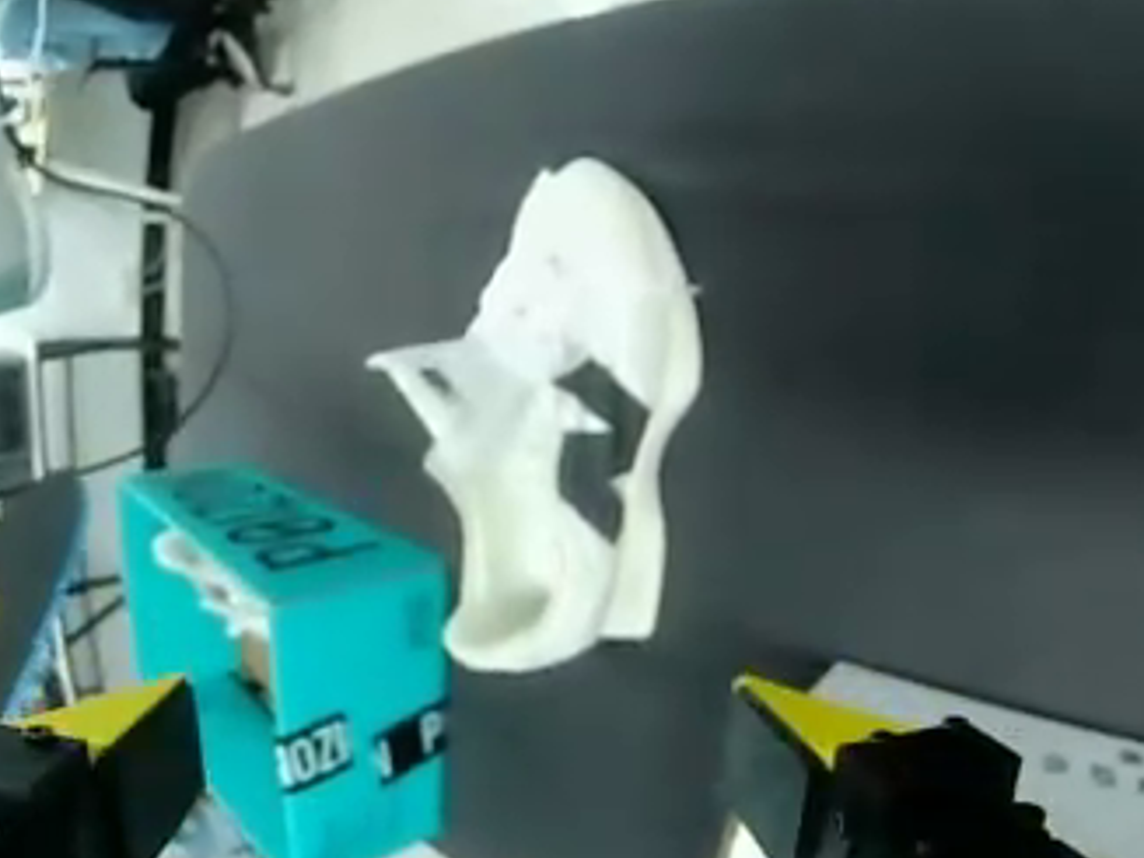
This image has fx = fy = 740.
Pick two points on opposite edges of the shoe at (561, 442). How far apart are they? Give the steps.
Real span: about 23.8 cm
Edge pixels: (510, 245), (613, 638)
Apparent span = sqrt((613 - 510)^2 + (638 - 245)^2) = 406 px
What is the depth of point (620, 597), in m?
0.424
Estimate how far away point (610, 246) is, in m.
0.378
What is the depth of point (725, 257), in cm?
37.8
